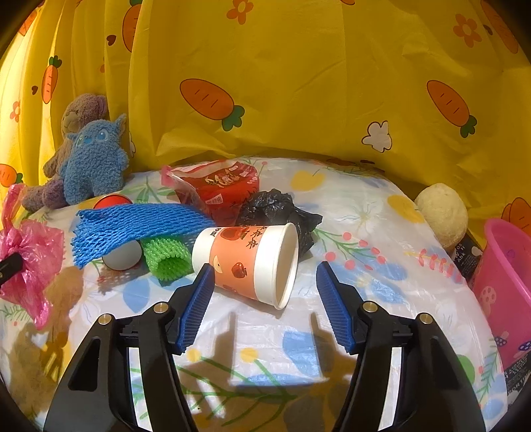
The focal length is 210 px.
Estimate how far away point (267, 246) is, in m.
0.146
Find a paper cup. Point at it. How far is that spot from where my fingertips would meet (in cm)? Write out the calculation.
Where the fingertips would meet: pixel (265, 274), depth ≈ 12.9 cm
Paper cup: pixel (249, 259), depth ≈ 14.6 cm
Ahead = object depth - fingertip depth = 14.6 - 12.9 = 1.7 cm
Right of the fingertips ≈ -1.2 cm
Down from the fingertips ≈ -0.6 cm
Straight-line distance = √(ahead² + right² + down²) = √(1.7² + (-1.2)² + (-0.6)²) = 2.2 cm
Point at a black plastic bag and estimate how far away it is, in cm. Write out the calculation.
Location: (275, 209)
Opposite edges: (246, 201), (311, 234)
Apparent size = √((311 - 246)² + (234 - 201)²) = 73 px
Actual size ≈ 8.0 cm
Distance from the camera = focal length · actual size / apparent size = 210 · 8.0 / 73 = 23.0 cm
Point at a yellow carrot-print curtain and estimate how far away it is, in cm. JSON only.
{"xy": [298, 100], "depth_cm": 31.2}
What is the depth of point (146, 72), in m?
0.266
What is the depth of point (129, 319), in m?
0.068
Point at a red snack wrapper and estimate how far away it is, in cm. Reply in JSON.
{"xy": [219, 186], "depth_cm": 25.0}
